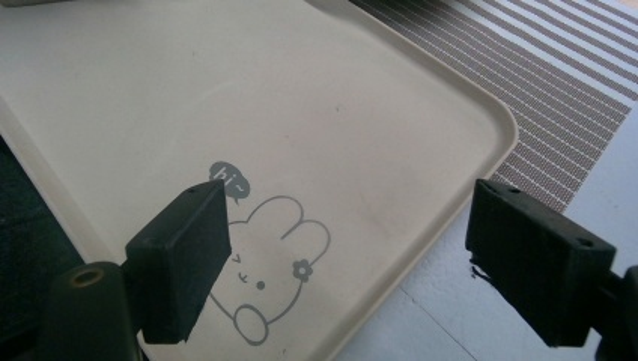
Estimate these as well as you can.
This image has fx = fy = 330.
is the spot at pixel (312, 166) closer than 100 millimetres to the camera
no
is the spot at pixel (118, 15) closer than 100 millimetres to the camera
no
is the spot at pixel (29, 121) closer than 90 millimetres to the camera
no
